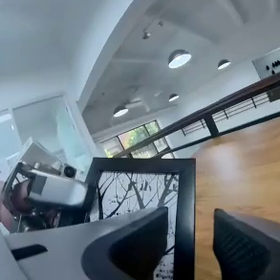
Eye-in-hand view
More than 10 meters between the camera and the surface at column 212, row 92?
no
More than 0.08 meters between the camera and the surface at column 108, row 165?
yes
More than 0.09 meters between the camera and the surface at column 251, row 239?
no
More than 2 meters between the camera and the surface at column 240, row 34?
yes
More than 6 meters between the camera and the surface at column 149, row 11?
no
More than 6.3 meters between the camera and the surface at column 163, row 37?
no
